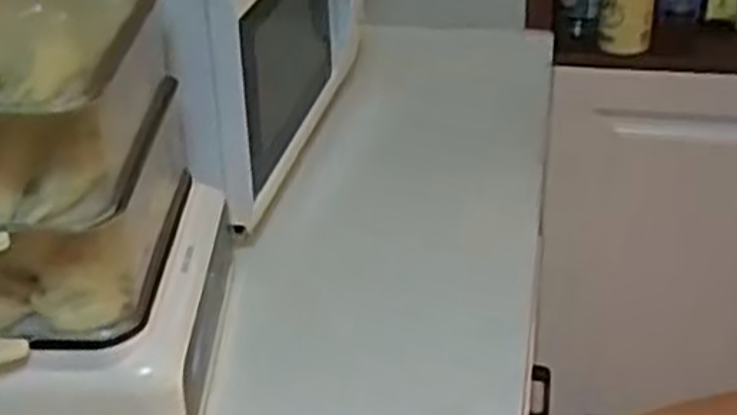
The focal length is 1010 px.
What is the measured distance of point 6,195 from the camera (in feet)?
2.20

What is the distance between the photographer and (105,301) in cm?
71.6

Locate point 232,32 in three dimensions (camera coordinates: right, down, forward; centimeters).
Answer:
(-12.1, -15.6, 88.4)

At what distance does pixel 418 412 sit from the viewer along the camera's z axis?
1.74 metres

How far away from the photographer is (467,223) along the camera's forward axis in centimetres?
155.1

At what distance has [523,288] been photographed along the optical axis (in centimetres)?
163.0

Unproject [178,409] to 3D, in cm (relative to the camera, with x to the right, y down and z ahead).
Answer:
(-13.7, 14.5, 72.4)

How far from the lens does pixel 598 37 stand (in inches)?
57.23

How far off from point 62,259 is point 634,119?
38.65 inches

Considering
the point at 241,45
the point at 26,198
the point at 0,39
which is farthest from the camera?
the point at 241,45

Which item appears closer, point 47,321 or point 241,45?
point 47,321

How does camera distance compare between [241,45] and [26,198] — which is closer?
[26,198]

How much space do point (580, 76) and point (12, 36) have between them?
99.6 centimetres

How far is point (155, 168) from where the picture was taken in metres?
0.90

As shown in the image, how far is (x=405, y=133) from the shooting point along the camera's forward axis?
1.39m

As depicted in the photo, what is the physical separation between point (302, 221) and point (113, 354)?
2.401ft

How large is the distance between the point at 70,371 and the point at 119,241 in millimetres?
110

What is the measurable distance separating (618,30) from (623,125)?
0.461 ft

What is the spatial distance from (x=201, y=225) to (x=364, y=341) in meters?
0.77

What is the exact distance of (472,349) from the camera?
5.496 ft

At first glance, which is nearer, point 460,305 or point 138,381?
point 138,381

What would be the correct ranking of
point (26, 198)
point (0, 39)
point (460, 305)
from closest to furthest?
point (0, 39), point (26, 198), point (460, 305)

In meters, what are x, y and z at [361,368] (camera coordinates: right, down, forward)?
(-0.014, 0.258, 1.651)
